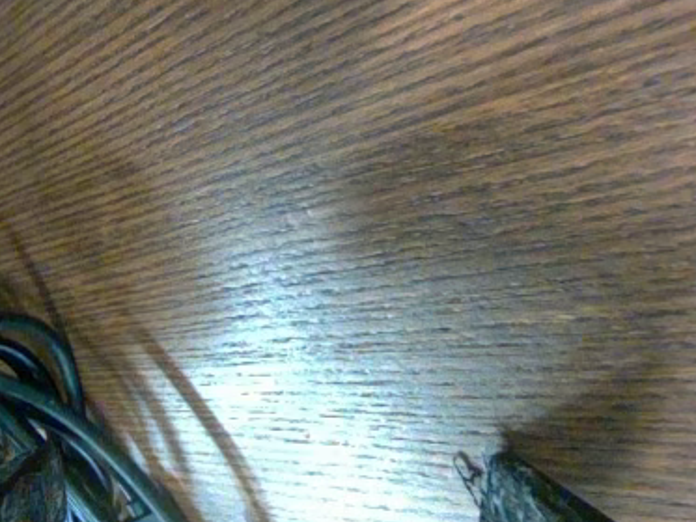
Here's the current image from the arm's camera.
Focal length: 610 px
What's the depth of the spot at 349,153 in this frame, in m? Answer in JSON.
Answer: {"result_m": 0.092}
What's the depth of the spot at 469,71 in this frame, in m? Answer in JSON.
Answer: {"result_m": 0.079}
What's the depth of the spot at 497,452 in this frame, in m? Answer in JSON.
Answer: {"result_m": 0.100}
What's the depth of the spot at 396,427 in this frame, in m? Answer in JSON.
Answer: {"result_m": 0.108}
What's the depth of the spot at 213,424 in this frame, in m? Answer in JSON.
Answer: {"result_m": 0.133}
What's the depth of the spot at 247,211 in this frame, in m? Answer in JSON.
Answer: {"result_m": 0.106}
